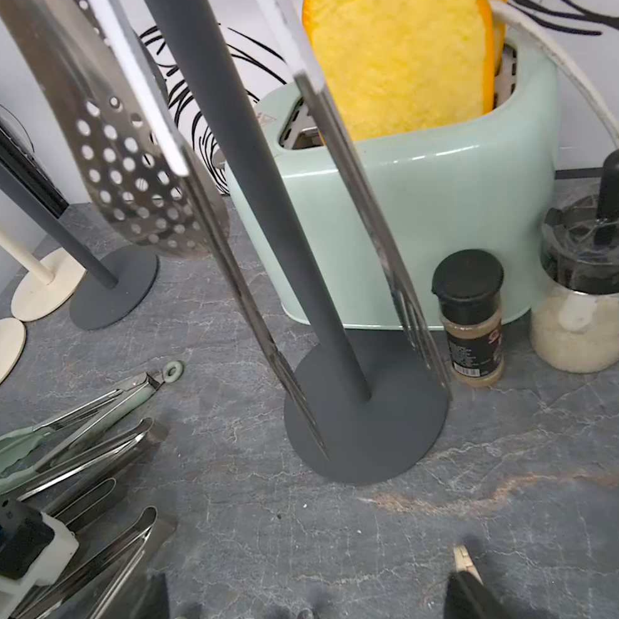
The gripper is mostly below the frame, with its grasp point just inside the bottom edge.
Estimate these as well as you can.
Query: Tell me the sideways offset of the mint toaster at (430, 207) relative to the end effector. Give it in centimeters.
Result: right 7.6
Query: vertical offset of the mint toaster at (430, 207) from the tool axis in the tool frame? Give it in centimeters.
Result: up 4.8
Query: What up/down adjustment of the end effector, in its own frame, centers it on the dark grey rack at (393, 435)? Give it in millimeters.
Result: down 113
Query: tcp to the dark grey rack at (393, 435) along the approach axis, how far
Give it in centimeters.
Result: 20.7
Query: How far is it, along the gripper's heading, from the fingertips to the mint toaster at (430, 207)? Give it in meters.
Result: 0.207
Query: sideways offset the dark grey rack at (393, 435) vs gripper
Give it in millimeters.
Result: right 68
